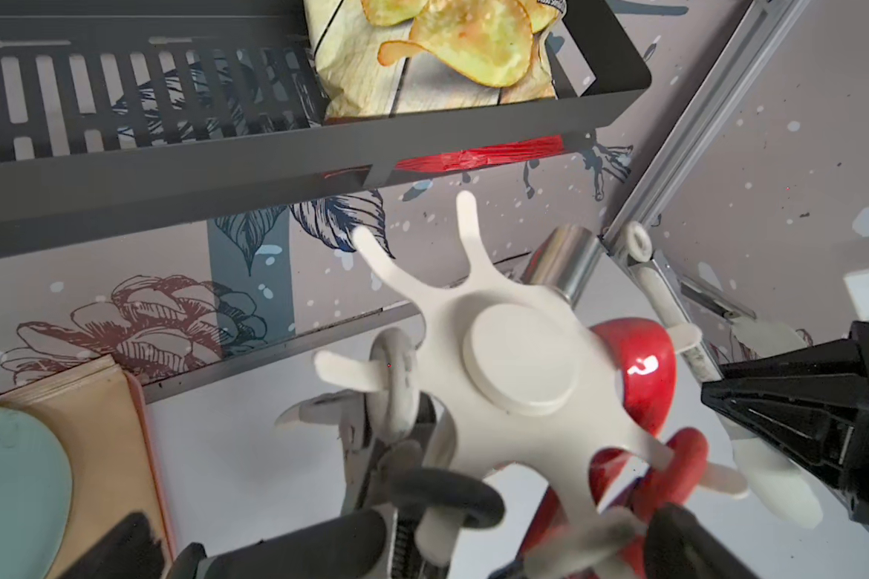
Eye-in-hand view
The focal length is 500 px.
(1) How far is the fingertip position from the tray located at x=117, y=102? Round it. Don't use digits.
Solution: ten inches
